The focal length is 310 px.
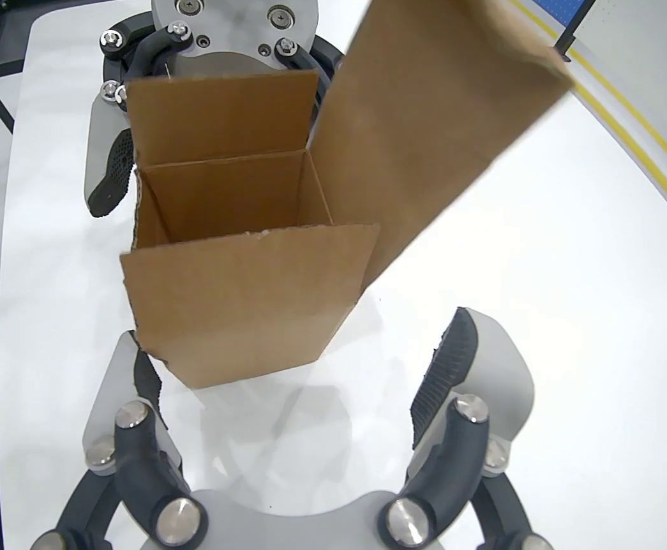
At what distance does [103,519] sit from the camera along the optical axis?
60 mm

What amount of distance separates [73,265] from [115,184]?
0.097m

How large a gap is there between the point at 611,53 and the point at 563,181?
2144 millimetres

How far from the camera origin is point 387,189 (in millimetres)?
97

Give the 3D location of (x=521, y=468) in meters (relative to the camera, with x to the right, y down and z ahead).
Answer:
(0.114, 0.119, 0.186)

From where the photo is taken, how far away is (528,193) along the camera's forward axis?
0.303 metres

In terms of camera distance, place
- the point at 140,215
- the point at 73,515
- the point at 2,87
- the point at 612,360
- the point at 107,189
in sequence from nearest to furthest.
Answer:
the point at 73,515, the point at 140,215, the point at 107,189, the point at 612,360, the point at 2,87

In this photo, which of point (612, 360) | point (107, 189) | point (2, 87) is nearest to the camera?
point (107, 189)

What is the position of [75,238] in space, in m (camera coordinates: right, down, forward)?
(-0.179, -0.024, 0.197)

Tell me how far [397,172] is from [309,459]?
0.506ft

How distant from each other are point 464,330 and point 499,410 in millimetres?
21

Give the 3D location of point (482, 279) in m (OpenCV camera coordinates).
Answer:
(0.111, 0.007, 0.245)

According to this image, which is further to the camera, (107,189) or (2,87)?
(2,87)

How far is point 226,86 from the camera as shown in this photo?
0.337ft

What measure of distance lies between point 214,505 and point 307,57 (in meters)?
0.167

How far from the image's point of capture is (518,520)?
0.211ft

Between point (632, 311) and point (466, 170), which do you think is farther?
point (632, 311)

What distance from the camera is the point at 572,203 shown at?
30.8cm

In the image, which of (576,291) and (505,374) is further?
(576,291)

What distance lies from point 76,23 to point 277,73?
1.304ft

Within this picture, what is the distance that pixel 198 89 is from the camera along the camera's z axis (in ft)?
0.329

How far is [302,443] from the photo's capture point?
0.550ft

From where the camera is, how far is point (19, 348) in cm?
15.8
